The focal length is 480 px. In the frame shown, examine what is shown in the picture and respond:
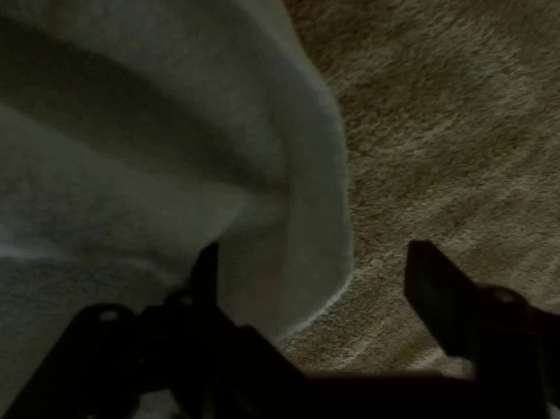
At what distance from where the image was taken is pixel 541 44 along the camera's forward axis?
0.830ft

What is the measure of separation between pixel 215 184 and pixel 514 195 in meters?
0.229

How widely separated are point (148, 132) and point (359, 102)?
9.5cm

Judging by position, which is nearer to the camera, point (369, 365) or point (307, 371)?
point (307, 371)

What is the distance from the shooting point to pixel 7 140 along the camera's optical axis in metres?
0.104

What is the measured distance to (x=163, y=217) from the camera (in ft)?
0.441

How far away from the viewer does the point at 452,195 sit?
0.880 ft

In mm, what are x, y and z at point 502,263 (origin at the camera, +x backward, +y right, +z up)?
(-347, 150, -36)

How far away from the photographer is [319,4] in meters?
0.163

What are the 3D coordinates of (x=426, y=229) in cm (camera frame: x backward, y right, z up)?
(-26.9, 7.8, -1.0)

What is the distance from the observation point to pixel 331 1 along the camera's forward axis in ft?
0.545

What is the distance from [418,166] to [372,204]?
31mm

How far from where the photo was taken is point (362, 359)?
0.294 m

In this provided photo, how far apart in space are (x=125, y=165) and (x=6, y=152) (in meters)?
0.031

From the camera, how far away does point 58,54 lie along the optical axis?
0.112 m

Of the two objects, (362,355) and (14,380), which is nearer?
(14,380)

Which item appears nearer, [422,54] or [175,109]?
[175,109]

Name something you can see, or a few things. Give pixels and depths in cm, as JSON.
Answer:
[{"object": "tan blanket", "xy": [460, 128], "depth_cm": 24.5}, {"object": "white cloth", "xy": [35, 194], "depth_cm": 10.9}]
